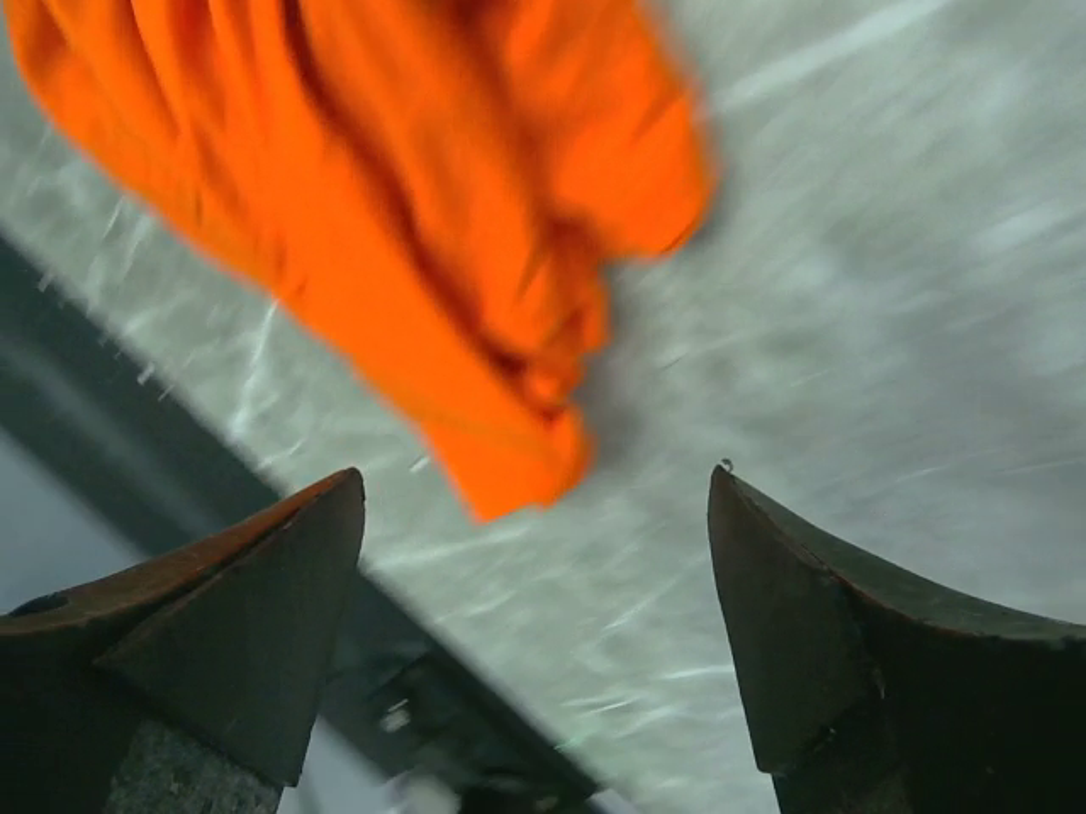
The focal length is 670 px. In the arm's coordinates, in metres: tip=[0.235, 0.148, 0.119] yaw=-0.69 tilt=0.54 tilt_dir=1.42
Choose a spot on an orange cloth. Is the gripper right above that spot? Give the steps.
Orange cloth: at (425, 170)
Spot straight below the gripper: (633, 338)
Error right in the picture ≈ -0.045 m
Error up in the picture ≈ 0.063 m
Picture right, in the arm's axes = (cos(yaw), sin(yaw)) = (cos(-0.69), sin(-0.69)) = (0.771, -0.637)
Picture up, in the arm's axes = (-sin(yaw), cos(yaw)) = (0.637, 0.771)
Move = error right × picture right + error up × picture up = -0.045 × (0.771, -0.637) + 0.063 × (0.637, 0.771) = (0.005, 0.077) m
Goal = tip + move = (0.235, 0.148) + (0.005, 0.077) = (0.240, 0.225) m
Distance to move = √(0.005² + 0.077²) = 0.077 m
Lined up (within 0.02 m)? 0.077 ≥ 0.02, so no
